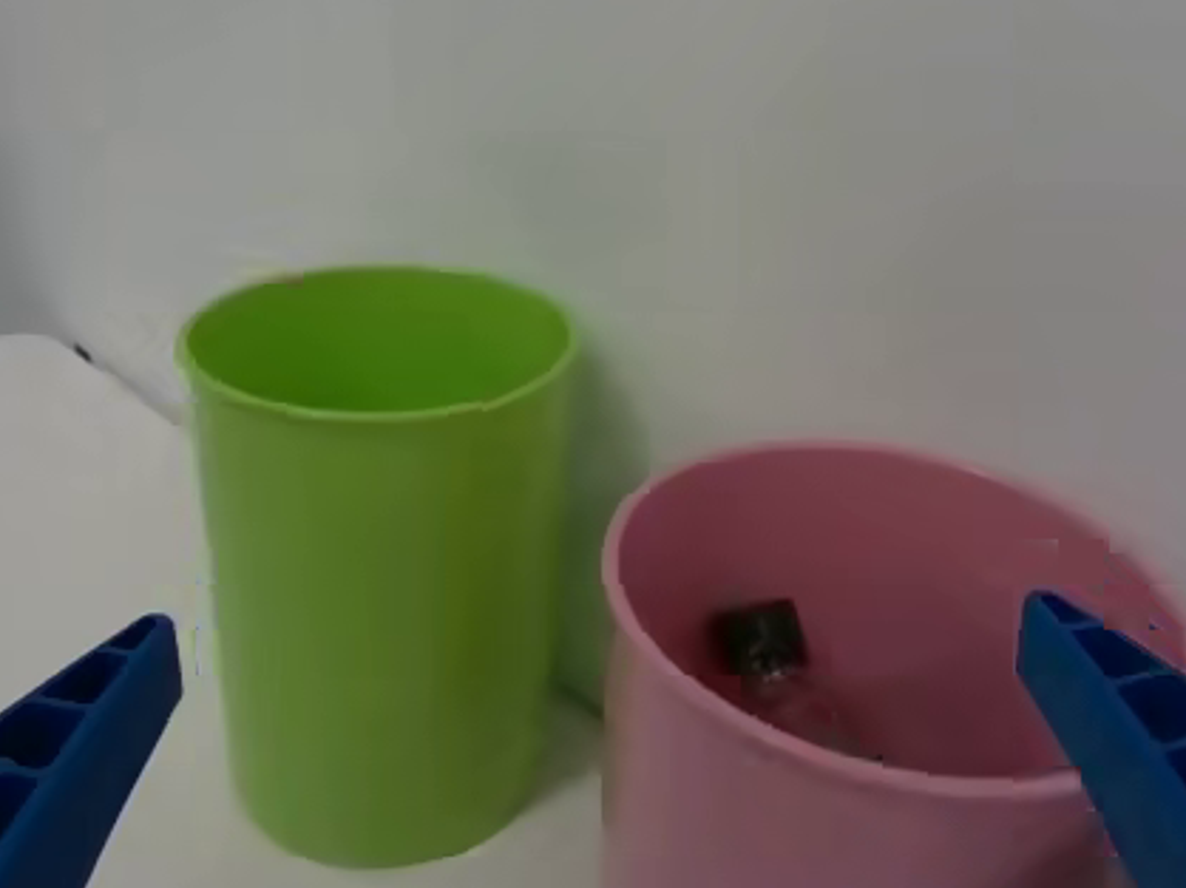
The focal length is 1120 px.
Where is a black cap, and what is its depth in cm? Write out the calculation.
Pixel: (758, 636)
Endpoints: (713, 651), (801, 629)
Size in the image = sqrt((801 - 713)^2 + (651 - 629)^2) = 91 px
True size: about 3.2 cm
Depth = focal length * true size / size in the image = 1120 * 3.2 / 91 = 39.4 cm
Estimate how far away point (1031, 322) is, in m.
0.371
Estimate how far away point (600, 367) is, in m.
0.516
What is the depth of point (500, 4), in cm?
50.1
